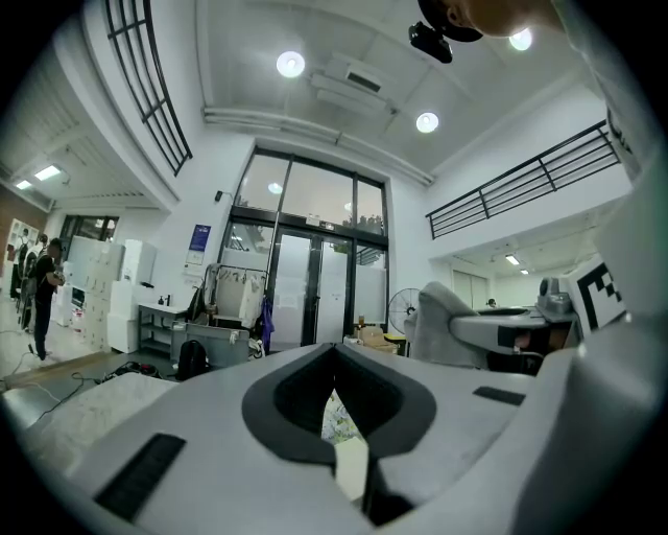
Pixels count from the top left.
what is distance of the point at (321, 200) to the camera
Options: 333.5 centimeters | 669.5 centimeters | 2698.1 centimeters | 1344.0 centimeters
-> 333.5 centimeters
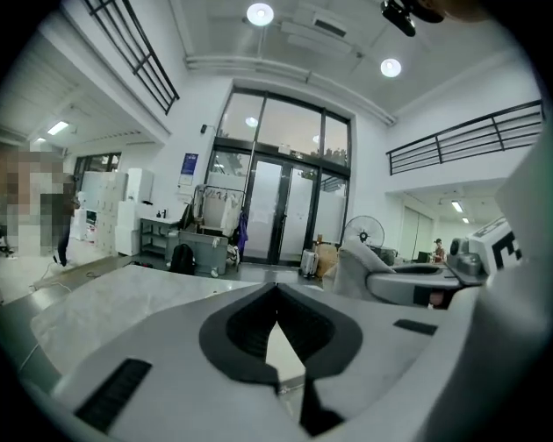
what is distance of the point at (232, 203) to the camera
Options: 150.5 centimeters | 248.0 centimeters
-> 248.0 centimeters
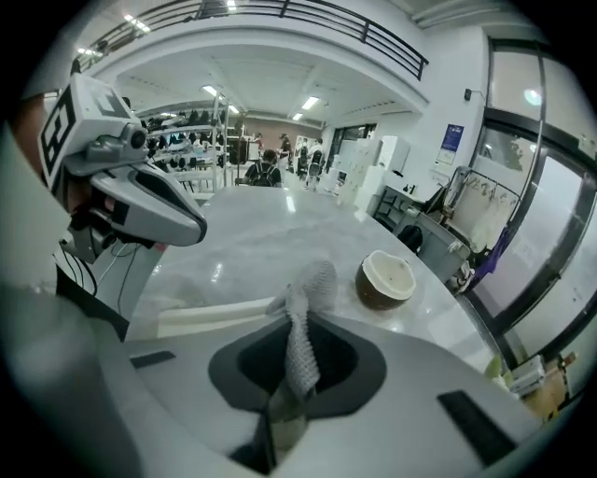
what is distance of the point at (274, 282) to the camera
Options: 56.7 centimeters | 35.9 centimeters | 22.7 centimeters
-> 22.7 centimeters
